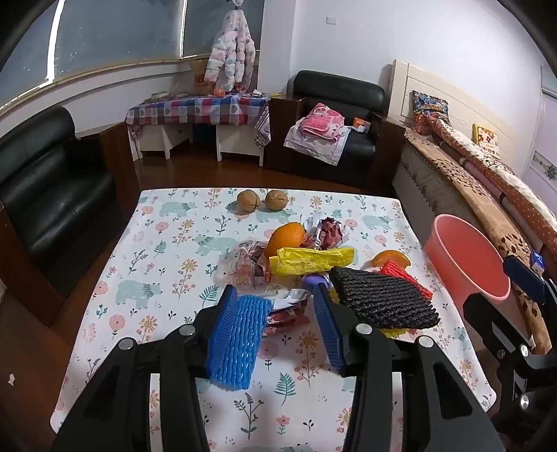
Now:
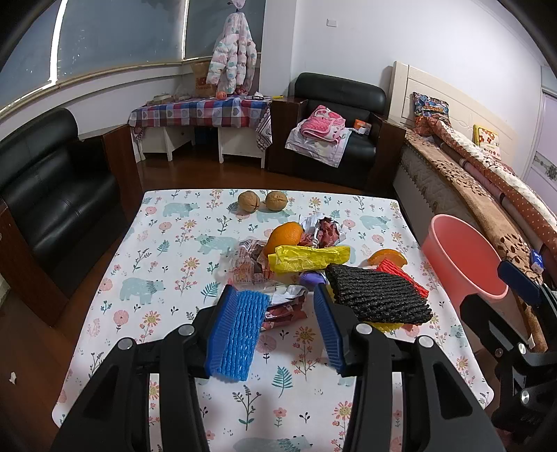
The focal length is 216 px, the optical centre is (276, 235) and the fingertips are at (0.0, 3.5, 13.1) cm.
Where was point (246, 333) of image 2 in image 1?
[248, 340]
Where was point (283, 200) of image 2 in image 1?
[284, 199]
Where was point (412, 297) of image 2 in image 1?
[418, 301]
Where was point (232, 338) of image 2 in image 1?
[233, 345]
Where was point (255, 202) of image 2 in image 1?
[255, 201]
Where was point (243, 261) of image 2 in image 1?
[243, 264]
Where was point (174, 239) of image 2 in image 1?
[171, 240]
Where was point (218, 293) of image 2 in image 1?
[217, 297]
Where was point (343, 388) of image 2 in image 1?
[347, 394]
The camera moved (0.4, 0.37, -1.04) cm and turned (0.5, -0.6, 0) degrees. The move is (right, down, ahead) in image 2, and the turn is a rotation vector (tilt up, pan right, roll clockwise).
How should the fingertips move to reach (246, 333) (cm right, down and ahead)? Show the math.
In image 1: (248, 340)
Lens distortion: small
With the camera's turn undone = (248, 340) rotated by (-0.5, 0.6, 0) degrees = (250, 342)
Shift in y = 342 − 333 = 9 px, too small to triangulate
Depth ≈ 17.8 cm
Right of the camera ≈ -2.7 cm
Down from the camera ≈ 8.8 cm
From the fingertips = (right, down, depth) − fingertips = (-2.7, 8.8, 17.8) − (0.0, 3.5, 13.1) = (-2.7, 5.3, 4.7) cm
Is that point where the fingertips would close? no
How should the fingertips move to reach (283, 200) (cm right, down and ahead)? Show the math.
In image 1: (284, 199)
Lens distortion: small
With the camera's turn undone = (284, 199) rotated by (-0.5, 0.6, 0) degrees = (286, 201)
Shift in x = 286 − 283 = 3 px, too small to triangulate
Depth ≈ 35.3 cm
Right of the camera ≈ 1.1 cm
Down from the camera ≈ -5.9 cm
From the fingertips = (right, down, depth) − fingertips = (1.1, -5.9, 35.3) − (0.0, 3.5, 13.1) = (1.1, -9.4, 22.2) cm
Is that point where the fingertips would close? no
